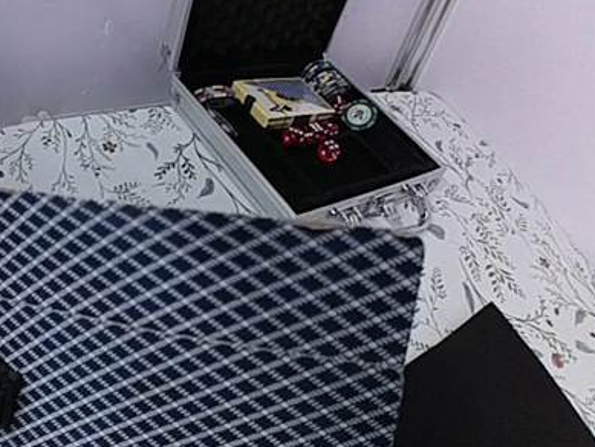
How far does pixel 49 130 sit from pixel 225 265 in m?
0.43

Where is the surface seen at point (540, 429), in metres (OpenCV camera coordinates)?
(0.190, 0.153, 0.349)

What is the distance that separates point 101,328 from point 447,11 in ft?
2.28

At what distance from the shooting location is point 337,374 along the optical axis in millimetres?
72

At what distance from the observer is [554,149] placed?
0.58m

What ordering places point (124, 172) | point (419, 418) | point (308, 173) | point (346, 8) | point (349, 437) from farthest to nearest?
point (346, 8)
point (308, 173)
point (124, 172)
point (419, 418)
point (349, 437)

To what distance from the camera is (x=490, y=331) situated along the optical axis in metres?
0.40

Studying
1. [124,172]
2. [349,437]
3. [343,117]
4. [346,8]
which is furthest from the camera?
[346,8]

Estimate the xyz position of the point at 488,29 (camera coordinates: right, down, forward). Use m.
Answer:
(0.251, -0.250, 0.616)

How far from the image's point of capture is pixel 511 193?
0.59 meters

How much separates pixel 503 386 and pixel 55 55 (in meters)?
0.50

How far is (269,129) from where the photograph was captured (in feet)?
1.62

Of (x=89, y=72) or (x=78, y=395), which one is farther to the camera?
(x=89, y=72)

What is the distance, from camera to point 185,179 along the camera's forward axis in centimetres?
43.5

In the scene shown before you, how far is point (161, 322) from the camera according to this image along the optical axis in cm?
7.6

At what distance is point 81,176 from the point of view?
402mm

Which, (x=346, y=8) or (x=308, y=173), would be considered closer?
(x=308, y=173)

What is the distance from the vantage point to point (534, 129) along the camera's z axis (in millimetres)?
596

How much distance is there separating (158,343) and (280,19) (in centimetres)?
49.3

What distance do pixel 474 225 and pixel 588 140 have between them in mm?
183

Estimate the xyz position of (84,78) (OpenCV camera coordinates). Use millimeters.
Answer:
(-218, -153, 496)

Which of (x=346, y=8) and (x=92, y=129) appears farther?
(x=346, y=8)
